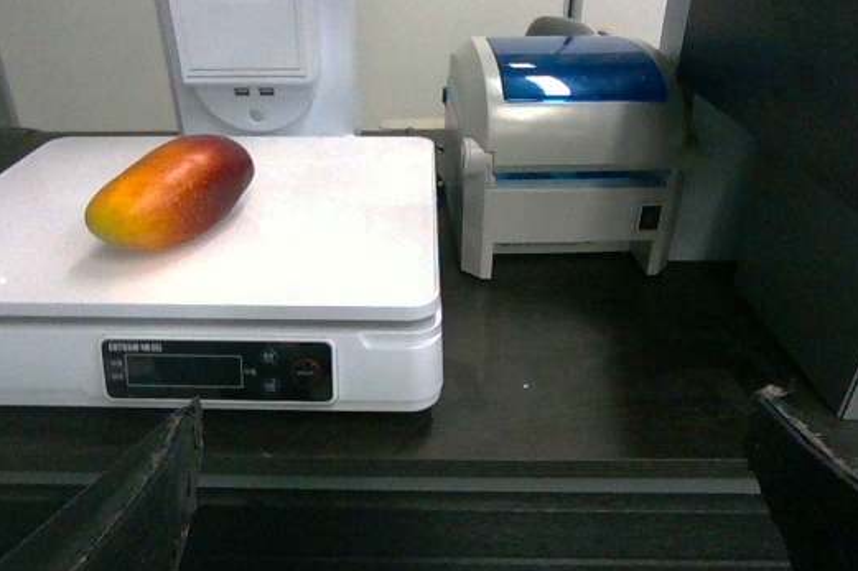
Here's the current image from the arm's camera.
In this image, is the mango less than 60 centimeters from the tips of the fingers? yes
